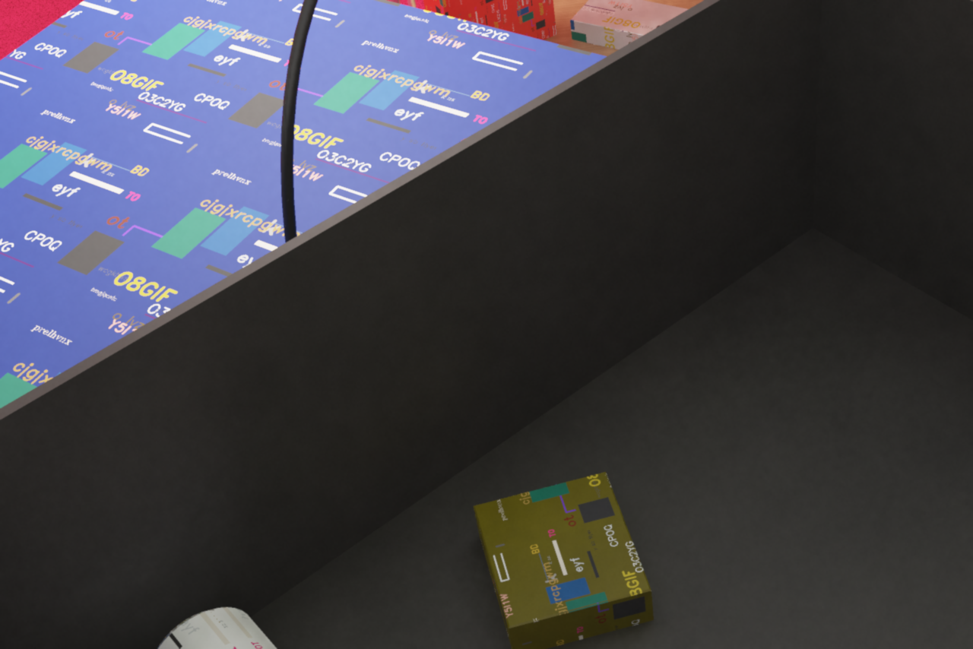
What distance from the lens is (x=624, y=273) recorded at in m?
0.878

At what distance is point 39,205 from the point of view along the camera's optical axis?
3.684 feet

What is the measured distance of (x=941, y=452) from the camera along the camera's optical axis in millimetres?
837

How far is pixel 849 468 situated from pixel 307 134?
0.520 metres

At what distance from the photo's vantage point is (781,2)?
0.845 meters

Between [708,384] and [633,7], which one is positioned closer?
[708,384]

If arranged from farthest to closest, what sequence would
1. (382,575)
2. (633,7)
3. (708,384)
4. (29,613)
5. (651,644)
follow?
1. (633,7)
2. (708,384)
3. (382,575)
4. (651,644)
5. (29,613)

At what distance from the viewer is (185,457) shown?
721mm

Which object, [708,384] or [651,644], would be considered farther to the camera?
[708,384]

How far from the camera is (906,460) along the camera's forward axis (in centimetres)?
83.6

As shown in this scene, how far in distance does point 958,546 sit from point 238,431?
1.275 feet

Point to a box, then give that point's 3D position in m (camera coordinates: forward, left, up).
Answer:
[563,564], at (0.779, -0.041, -0.128)

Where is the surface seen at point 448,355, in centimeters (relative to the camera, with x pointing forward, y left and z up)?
(81.1, 2.1, -1.7)

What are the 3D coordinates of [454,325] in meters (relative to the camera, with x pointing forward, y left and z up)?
(0.802, 0.018, -0.001)

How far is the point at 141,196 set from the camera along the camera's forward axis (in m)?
1.115

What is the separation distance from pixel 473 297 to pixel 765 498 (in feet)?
0.663

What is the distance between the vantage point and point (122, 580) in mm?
735

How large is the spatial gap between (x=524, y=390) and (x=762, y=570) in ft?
0.579
